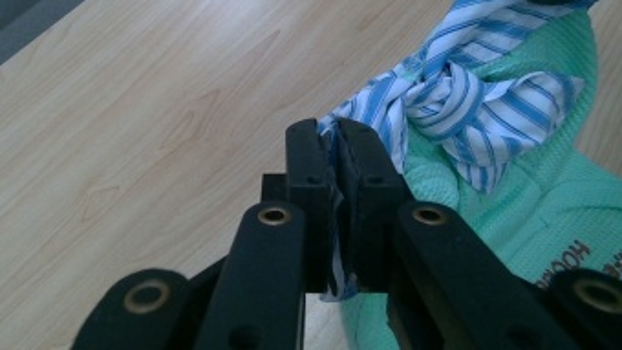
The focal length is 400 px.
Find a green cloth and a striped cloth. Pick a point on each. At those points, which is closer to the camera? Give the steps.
Green cloth: pixel (564, 217), depth ≈ 20.7 cm
Striped cloth: pixel (489, 120), depth ≈ 11.9 cm
Compare the depths: 11.9 < 20.7
Closer to the camera: striped cloth
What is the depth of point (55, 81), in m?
0.331
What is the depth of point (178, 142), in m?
0.284
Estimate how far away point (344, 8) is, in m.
0.324
